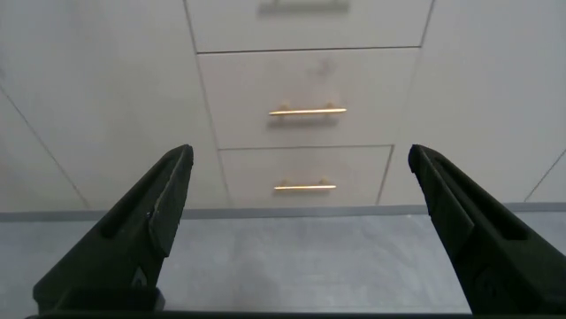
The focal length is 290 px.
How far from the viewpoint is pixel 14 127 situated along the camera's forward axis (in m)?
0.622

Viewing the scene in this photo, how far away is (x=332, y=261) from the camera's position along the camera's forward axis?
0.803 metres

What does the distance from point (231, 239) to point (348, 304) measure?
0.367 m

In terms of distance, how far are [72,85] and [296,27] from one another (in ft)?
1.456

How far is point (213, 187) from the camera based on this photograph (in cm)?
76.2

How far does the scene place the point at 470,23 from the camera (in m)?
0.484

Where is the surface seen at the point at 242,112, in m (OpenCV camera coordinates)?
(-0.081, -0.098, 0.598)

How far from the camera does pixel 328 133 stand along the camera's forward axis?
0.638 meters

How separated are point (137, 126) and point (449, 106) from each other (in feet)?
2.170

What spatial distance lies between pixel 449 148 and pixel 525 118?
0.159 m

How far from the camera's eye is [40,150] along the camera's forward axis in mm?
669

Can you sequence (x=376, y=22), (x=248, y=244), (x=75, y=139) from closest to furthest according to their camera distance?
(x=376, y=22) < (x=75, y=139) < (x=248, y=244)

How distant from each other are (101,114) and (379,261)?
0.776 m

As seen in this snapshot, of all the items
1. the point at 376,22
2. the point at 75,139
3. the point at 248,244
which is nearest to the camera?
the point at 376,22

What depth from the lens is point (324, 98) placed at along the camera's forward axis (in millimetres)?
577

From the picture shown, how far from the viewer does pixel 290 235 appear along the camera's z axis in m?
0.862

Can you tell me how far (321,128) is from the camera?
630 mm

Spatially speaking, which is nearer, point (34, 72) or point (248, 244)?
point (34, 72)

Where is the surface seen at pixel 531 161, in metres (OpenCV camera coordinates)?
(0.622, 0.005, 0.718)

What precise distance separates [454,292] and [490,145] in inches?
15.03

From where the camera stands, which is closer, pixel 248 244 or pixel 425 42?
pixel 425 42

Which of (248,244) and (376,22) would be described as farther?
(248,244)

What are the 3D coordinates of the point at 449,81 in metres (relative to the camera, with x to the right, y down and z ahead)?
(0.324, -0.150, 0.557)
